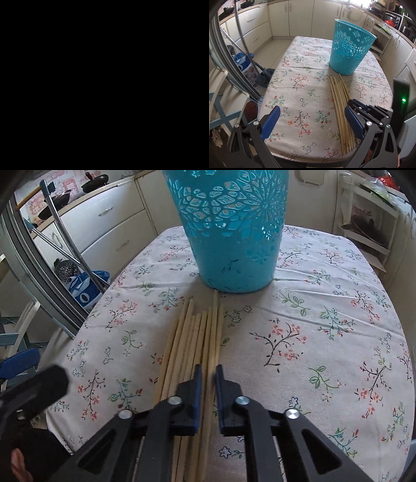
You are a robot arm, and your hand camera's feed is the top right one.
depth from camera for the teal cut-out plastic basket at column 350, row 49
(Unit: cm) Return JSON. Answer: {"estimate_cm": 17.1}
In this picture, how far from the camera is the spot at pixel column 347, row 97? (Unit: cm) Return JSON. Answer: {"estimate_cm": 21.1}
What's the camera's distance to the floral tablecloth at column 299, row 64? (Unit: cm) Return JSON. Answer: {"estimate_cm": 26.7}
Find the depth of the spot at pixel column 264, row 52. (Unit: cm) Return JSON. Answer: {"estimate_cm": 100.6}
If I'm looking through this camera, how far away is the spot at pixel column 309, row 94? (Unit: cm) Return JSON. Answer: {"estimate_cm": 20.8}
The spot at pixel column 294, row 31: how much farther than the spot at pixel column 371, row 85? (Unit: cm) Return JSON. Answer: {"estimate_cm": 84.6}
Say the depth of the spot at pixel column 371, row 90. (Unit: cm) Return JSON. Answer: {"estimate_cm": 23.4}
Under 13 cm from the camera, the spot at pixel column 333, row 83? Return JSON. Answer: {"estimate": false}
